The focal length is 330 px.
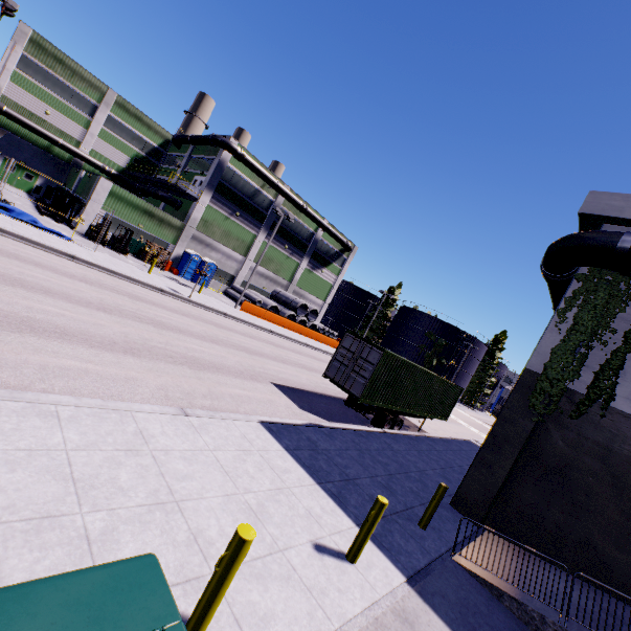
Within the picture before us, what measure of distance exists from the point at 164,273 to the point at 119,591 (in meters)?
32.0

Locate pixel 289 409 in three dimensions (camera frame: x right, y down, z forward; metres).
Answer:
(-0.97, 3.52, 12.42)

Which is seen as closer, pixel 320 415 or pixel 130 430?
pixel 130 430

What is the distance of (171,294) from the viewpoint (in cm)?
2248

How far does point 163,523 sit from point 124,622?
2.52 meters

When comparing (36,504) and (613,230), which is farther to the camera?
(613,230)

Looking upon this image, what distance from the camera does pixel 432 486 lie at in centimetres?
1127

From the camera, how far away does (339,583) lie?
5011 millimetres

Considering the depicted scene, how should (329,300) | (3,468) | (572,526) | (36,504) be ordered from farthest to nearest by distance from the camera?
(329,300) > (572,526) > (3,468) > (36,504)

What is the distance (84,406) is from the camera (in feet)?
20.2

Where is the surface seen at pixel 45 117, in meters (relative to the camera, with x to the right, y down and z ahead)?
(-29.13, -21.29, 37.30)

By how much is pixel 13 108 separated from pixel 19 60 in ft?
15.0

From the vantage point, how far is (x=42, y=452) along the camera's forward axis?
4705 mm

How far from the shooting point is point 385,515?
25.3ft

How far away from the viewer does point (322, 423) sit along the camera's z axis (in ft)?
38.9

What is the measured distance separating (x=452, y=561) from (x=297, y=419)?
20.2 ft

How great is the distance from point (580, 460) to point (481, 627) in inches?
231

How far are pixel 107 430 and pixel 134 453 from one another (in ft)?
2.30

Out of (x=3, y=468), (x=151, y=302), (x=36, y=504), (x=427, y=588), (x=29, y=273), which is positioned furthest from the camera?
(x=151, y=302)

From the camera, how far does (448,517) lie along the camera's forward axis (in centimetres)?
938

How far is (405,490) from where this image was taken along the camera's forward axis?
9752 millimetres

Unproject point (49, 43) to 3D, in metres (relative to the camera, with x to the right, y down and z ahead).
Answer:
(-27.29, -27.89, 35.67)

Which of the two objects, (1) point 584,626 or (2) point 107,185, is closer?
(1) point 584,626
